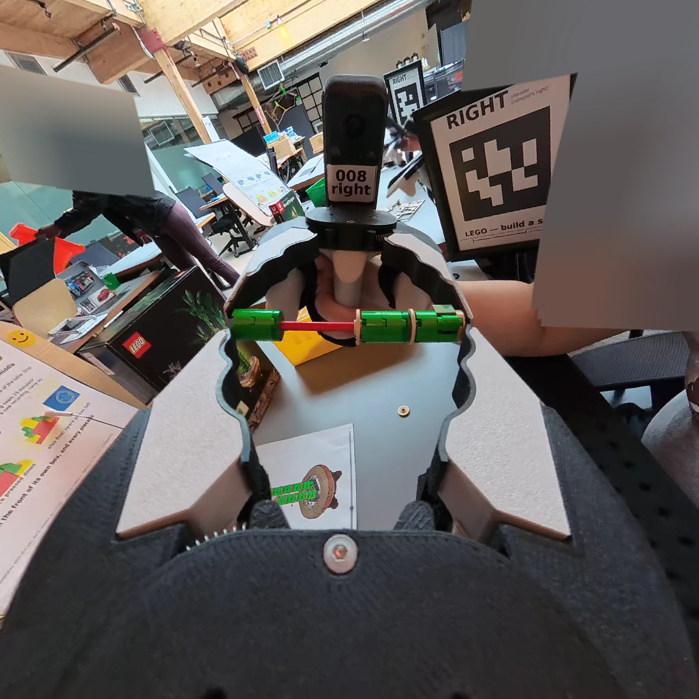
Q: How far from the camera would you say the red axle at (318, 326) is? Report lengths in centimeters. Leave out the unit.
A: 14.8
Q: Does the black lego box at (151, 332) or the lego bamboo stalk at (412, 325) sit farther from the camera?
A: black lego box
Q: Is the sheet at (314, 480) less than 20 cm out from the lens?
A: no
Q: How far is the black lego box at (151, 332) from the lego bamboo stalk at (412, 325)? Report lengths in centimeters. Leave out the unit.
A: 38.0
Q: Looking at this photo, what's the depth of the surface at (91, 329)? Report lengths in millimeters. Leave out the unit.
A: 1541
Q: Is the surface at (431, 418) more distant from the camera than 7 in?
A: yes
